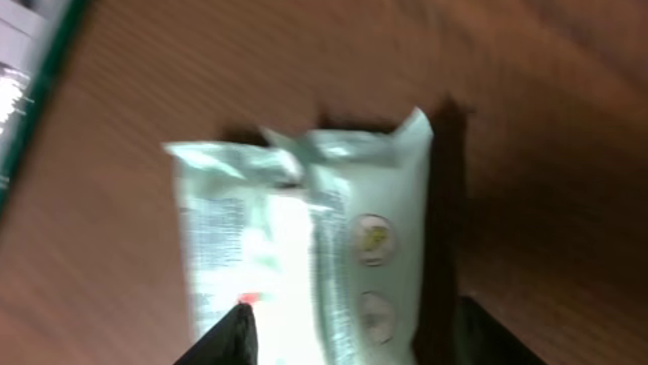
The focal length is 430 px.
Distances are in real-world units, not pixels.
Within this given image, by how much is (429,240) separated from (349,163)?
3.6 centimetres

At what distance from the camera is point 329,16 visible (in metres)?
0.139

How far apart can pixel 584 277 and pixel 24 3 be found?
21.4cm

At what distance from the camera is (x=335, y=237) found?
11.1cm

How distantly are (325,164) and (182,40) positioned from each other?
82 millimetres

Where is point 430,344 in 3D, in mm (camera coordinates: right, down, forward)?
(32, 49, 129)

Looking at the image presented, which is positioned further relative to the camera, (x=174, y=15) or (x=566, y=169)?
(x=174, y=15)

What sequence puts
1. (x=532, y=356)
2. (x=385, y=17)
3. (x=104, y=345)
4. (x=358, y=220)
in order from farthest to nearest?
(x=104, y=345) > (x=385, y=17) > (x=358, y=220) > (x=532, y=356)

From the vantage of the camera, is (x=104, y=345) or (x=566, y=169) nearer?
(x=566, y=169)

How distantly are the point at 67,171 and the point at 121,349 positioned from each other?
7.5 centimetres

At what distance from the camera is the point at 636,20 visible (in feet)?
0.356

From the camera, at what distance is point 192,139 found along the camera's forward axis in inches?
6.22

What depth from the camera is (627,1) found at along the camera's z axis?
10.9cm

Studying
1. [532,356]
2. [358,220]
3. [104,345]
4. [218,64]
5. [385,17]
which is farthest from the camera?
[104,345]

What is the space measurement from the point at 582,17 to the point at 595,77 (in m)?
0.017

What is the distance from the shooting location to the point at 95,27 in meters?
0.173

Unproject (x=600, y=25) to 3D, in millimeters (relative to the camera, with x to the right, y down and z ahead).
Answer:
(75, -42, 111)

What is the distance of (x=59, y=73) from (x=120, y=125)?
39mm

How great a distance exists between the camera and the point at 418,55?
0.129m

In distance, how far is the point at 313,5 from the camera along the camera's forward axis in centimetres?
14.1

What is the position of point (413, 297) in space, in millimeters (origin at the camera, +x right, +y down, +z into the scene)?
(23, 30, 111)

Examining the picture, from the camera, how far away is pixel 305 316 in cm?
11.6

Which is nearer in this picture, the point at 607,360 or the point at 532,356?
the point at 532,356
